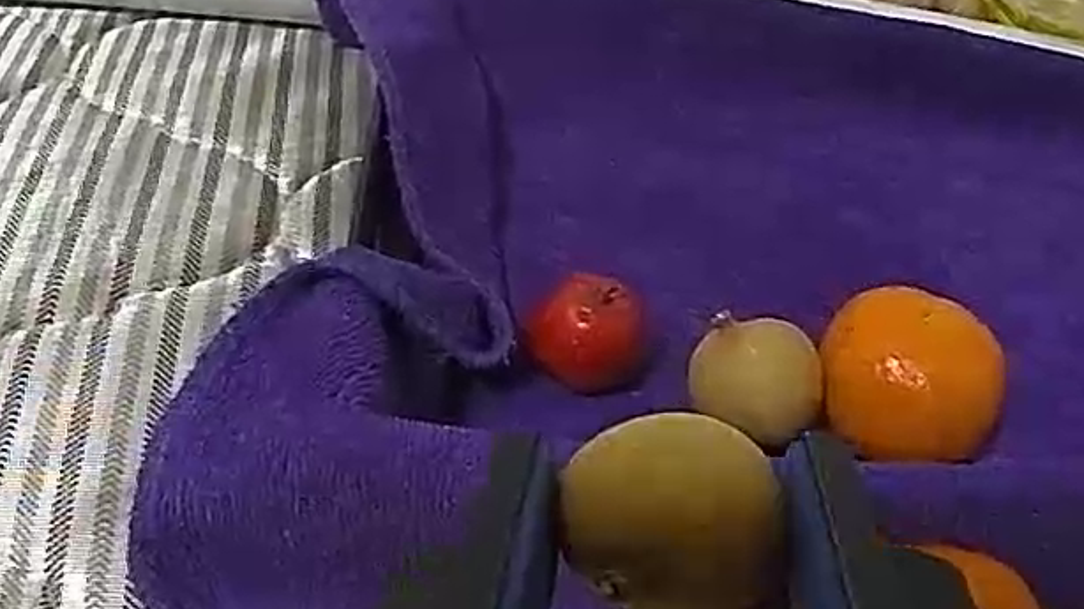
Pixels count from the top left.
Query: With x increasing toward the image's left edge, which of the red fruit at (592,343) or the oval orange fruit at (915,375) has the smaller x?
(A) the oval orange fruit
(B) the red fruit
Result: (A)
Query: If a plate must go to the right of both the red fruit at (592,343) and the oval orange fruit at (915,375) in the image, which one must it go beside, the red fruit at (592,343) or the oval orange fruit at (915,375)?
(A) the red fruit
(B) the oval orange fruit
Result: (B)
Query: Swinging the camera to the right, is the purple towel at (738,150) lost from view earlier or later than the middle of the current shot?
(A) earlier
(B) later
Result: (B)
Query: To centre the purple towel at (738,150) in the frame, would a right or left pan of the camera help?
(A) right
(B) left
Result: (A)
